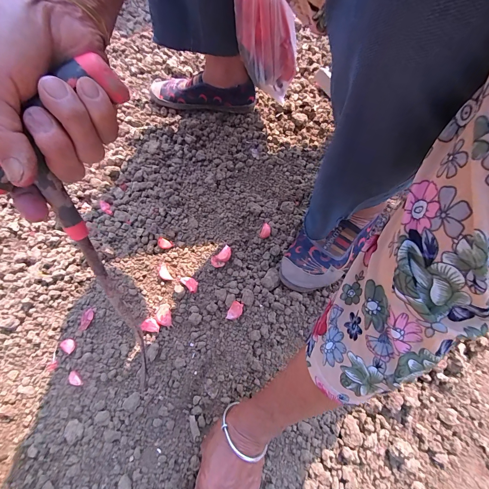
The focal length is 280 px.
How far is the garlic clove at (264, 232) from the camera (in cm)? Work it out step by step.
Endpoints: (268, 223), (261, 238)
True span: about 3.0 cm
Apparent span = sqrt((268 - 261)^2 + (238 - 223)^2) = 17 px
Depth = focal length * true span / apparent span = 280 * 3.0 / 17 = 49.4 cm
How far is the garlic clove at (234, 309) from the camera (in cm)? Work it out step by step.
Endpoints: (238, 301), (228, 319)
True span: about 3.4 cm
Apparent span = sqrt((238 - 228)^2 + (319 - 301)^2) = 21 px
Depth = focal length * true span / apparent span = 280 * 3.4 / 21 = 45.3 cm
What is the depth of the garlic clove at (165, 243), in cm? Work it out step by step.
Endpoints: (157, 239), (172, 247)
True span: about 3.0 cm
Apparent span = sqrt((172 - 157)^2 + (247 - 239)^2) = 17 px
Depth = focal length * true span / apparent span = 280 * 3.0 / 17 = 49.4 cm
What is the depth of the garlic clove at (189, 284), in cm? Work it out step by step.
Endpoints: (181, 277), (196, 291)
True span: about 3.4 cm
Apparent span = sqrt((196 - 181)^2 + (291 - 277)^2) = 21 px
Depth = focal length * true span / apparent span = 280 * 3.4 / 21 = 45.3 cm
